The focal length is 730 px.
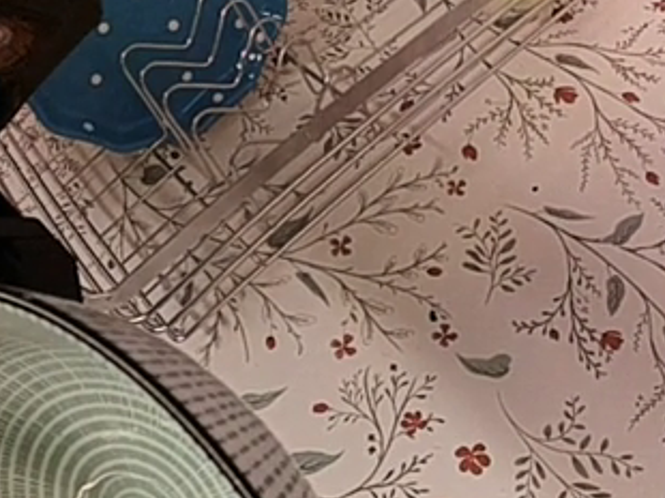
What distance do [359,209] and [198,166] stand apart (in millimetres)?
120

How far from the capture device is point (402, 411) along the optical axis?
1.200 feet

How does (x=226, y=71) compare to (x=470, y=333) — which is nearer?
(x=470, y=333)

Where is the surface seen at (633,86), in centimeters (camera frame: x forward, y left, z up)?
(42.9, -19.0, 10.3)

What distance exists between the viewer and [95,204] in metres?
0.489

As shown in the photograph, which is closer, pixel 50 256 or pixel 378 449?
pixel 50 256

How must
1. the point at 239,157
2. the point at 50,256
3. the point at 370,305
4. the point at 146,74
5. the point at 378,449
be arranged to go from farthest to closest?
the point at 239,157
the point at 146,74
the point at 370,305
the point at 378,449
the point at 50,256

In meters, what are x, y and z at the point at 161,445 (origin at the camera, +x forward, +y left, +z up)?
(0.125, 0.030, -0.035)

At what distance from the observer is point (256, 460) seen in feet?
0.267

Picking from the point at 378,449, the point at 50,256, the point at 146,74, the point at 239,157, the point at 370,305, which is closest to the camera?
the point at 50,256

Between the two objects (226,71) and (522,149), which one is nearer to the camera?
(522,149)

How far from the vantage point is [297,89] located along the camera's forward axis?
1.619 ft

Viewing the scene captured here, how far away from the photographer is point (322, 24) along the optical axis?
0.522m

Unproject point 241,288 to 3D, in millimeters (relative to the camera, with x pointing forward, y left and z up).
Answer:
(425, 53, -23)

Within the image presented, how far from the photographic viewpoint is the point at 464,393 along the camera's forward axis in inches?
14.28

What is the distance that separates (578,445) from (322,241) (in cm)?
18.6

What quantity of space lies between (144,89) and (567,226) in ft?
0.872

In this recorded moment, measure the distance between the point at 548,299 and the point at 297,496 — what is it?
0.316m

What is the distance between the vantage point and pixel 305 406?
380mm

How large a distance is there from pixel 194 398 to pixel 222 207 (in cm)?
24.2

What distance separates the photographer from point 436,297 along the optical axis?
0.393 meters

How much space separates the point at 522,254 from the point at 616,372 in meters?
0.085

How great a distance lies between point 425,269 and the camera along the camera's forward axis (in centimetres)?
40.3
